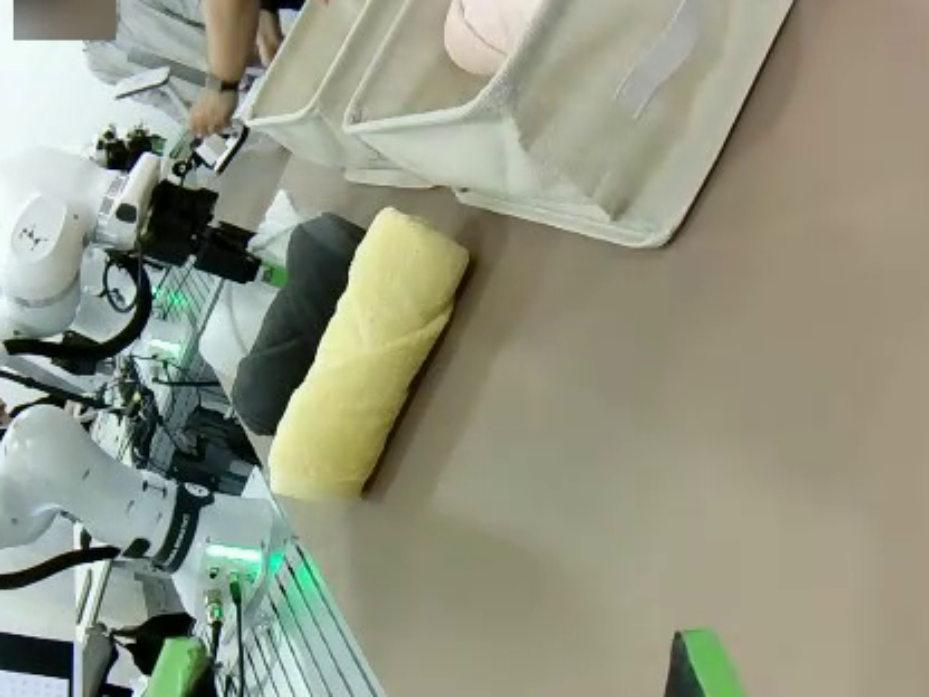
Q: Across, is the yellow towel bigger than 14 cm?
A: no
Q: Need to know how long the yellow towel is before moving on. Report lengths in cm. Number only.
A: 21.1
Q: Tell me the distance between the camera and the yellow towel. Report lengths in cm. Number only.
A: 55.3
